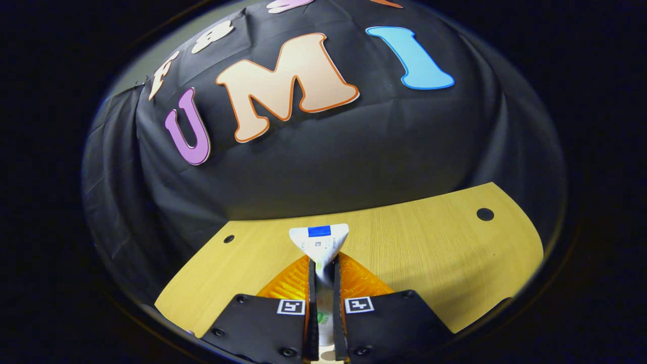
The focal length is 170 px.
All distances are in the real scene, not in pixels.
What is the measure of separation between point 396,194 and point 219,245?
26.54 inches

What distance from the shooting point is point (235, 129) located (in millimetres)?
393

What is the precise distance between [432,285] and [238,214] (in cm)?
69.7

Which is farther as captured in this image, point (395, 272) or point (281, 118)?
point (281, 118)

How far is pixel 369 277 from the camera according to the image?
9.1cm

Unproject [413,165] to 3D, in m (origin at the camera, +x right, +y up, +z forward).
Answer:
(0.239, 0.062, 0.387)

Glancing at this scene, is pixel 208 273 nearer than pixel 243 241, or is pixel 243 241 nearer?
pixel 208 273

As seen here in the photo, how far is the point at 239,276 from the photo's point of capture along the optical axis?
1.101ft

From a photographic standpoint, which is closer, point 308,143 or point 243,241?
point 308,143

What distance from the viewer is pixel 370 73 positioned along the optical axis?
0.287 m

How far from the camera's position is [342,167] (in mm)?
424

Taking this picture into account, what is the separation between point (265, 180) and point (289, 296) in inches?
17.84

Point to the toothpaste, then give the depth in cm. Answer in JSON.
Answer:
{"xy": [319, 242], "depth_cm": 12.5}

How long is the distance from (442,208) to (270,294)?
45.5 cm

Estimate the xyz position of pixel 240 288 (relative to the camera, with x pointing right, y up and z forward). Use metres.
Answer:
(-0.212, -0.295, 0.291)

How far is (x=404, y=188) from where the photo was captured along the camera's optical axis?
0.428 meters

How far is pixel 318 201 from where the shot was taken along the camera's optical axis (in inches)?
19.84

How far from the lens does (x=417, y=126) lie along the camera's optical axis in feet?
1.081
